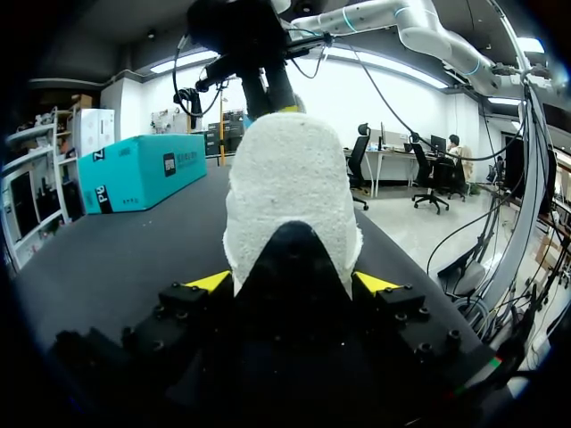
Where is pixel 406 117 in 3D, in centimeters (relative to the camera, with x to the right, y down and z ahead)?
(225.2, -178.9, 280.4)

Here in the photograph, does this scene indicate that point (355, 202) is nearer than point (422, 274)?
No

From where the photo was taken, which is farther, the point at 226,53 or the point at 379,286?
the point at 226,53

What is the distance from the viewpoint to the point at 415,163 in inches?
121.48

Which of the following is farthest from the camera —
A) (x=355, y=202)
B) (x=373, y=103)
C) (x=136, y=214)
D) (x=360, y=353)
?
(x=373, y=103)

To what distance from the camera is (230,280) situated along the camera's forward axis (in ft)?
0.330

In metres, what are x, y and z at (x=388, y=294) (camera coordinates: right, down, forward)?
(0.042, 0.036, 0.067)

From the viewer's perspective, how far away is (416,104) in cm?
269.6

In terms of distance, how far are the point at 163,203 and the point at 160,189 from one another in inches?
1.54

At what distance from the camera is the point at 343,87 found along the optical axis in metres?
2.643

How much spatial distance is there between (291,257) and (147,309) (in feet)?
0.421

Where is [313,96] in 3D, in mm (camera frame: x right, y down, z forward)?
(392, -1870, 2697)

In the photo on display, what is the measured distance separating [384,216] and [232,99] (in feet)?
9.301

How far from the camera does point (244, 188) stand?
8.7cm

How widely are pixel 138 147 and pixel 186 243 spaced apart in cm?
24.7

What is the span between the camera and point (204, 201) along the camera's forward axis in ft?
1.168

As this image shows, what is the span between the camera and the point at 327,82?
260.6cm

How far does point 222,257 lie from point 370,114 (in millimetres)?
3518

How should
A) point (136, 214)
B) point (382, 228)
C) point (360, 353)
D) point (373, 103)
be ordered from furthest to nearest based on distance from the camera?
point (373, 103) → point (382, 228) → point (136, 214) → point (360, 353)

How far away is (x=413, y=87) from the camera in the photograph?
2557 millimetres

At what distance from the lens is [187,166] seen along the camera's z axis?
50.1 centimetres

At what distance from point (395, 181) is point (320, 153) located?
3.862m

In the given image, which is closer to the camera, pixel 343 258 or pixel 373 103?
pixel 343 258
